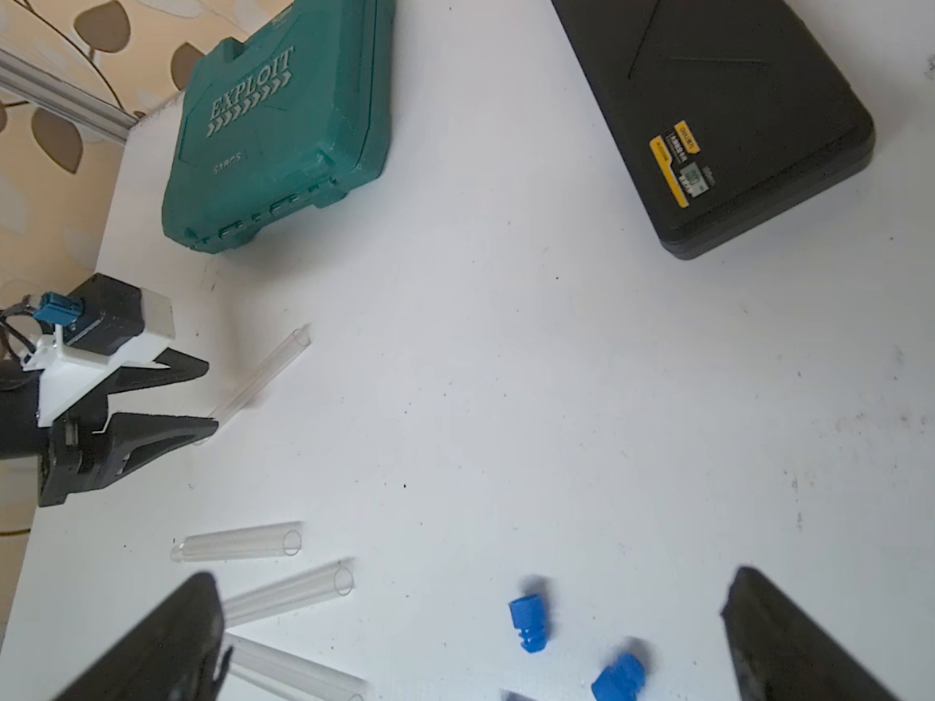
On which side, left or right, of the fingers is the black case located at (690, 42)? Right
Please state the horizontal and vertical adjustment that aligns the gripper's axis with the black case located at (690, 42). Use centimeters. Right: 10.7 centimeters; up: 7.6 centimeters
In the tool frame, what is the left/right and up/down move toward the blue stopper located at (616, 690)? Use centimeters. Right: 6.3 centimeters; down: 14.6 centimeters
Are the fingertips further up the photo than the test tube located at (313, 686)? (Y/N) Y
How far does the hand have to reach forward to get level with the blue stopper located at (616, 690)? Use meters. 0.069 meters
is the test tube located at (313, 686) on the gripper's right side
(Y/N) N
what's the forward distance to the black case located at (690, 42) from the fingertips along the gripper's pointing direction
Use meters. 0.220 meters
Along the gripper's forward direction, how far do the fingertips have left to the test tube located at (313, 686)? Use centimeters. 13.1 centimeters
